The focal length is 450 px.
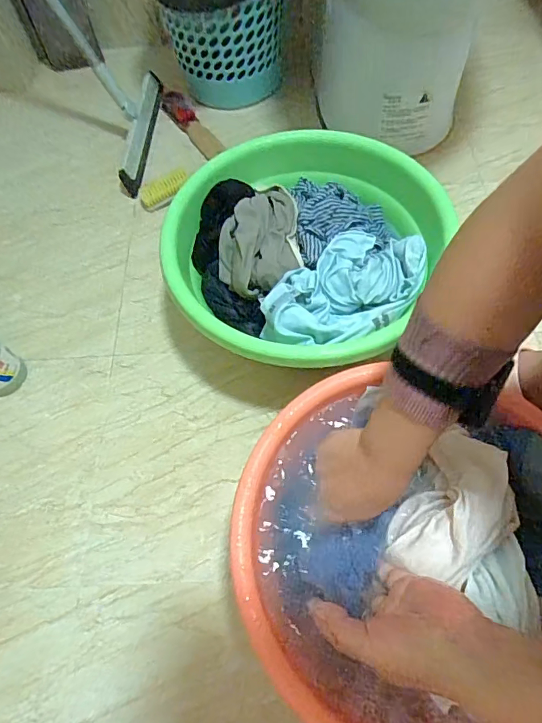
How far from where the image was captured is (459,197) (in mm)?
742

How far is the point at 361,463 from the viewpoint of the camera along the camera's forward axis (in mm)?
421

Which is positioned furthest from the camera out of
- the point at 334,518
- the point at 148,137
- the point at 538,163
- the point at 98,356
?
the point at 148,137

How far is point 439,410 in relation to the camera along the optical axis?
36.6cm

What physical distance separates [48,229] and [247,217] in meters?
0.387

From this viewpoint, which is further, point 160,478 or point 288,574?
point 160,478

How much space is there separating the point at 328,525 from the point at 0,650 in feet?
1.239

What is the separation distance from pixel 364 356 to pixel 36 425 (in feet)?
1.434

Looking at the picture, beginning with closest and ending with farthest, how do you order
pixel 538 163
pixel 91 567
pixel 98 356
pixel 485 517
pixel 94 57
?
pixel 538 163 < pixel 485 517 < pixel 91 567 < pixel 98 356 < pixel 94 57

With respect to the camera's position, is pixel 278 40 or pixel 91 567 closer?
pixel 91 567

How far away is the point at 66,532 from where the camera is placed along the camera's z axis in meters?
0.540

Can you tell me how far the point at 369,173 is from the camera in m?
0.645

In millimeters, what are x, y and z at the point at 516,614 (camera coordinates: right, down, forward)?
(195, 201, 362)

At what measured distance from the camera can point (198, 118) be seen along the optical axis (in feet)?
2.728

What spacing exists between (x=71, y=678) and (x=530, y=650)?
0.435 meters

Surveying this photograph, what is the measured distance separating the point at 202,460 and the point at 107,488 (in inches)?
4.77

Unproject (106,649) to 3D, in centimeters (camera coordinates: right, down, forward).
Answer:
(-17.4, 30.5, 48.1)

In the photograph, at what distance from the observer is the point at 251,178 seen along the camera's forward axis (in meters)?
0.667

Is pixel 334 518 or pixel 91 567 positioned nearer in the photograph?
pixel 334 518

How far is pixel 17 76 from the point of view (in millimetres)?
929

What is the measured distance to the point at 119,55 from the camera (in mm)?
937

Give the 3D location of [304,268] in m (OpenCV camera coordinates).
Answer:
(0.041, -0.115, 0.564)

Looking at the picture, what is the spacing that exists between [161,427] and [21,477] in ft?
0.600
